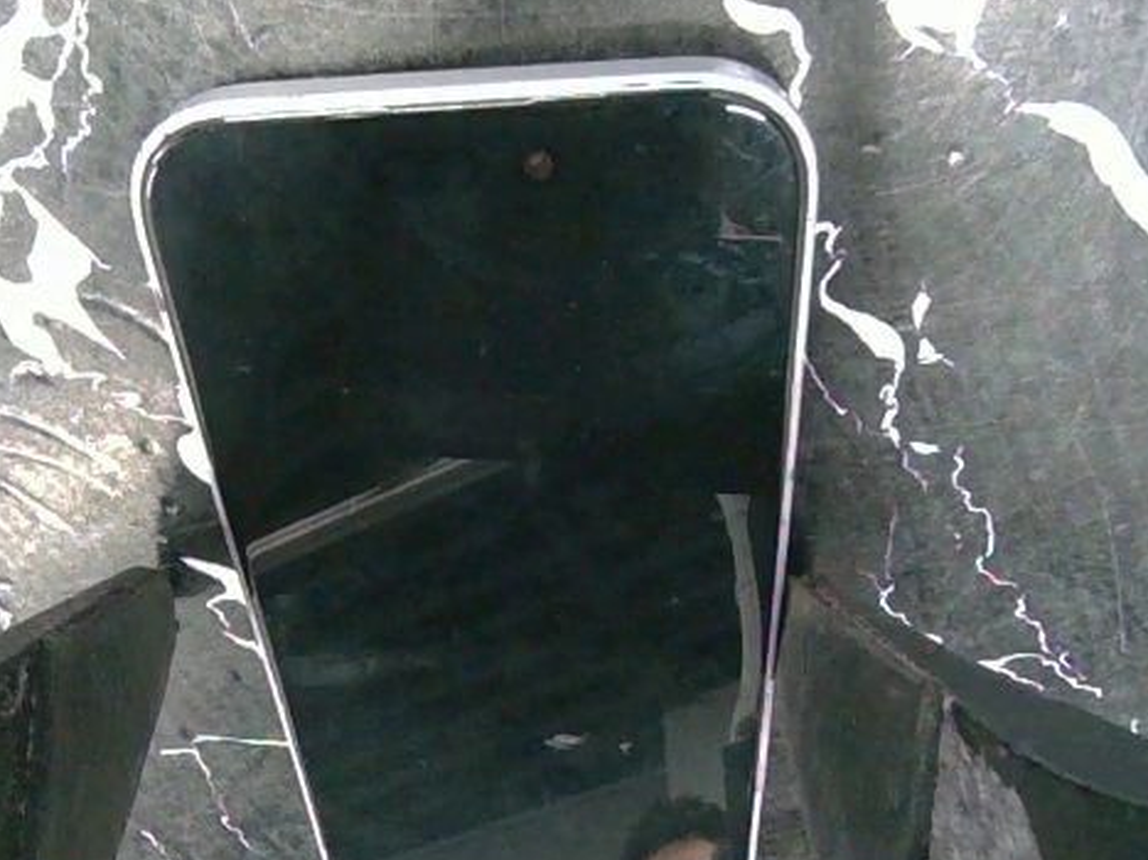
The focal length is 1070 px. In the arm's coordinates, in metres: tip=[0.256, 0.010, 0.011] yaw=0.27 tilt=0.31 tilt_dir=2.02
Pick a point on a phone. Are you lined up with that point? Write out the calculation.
Phone: at (480, 259)
Going straight down, the gripper lands at: (466, 594)
Error right in the picture ≈ 0.004 m
Error up in the picture ≈ 0.051 m
Picture right, in the arm's axes = (cos(yaw), sin(yaw)) = (cos(0.27), sin(0.27)) = (0.964, 0.267)
Picture up, in the arm's axes = (-sin(yaw), cos(yaw)) = (-0.267, 0.964)
Move = error right · picture right + error up · picture up = 0.004 · (0.964, 0.267) + 0.051 · (-0.267, 0.964) = (-0.010, 0.050) m
Target = tip + move = (0.256, 0.010) + (-0.010, 0.050) = (0.246, 0.060) m
Distance to move = √((-0.010)² + 0.050²) = 0.051 m
Lined up (within 0.02 m)? 0.051 ≥ 0.02, so no
